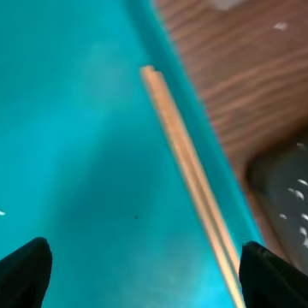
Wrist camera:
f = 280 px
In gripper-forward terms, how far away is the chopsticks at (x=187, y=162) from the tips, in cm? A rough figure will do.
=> 11 centimetres
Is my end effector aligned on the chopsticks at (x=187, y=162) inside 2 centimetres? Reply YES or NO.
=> NO
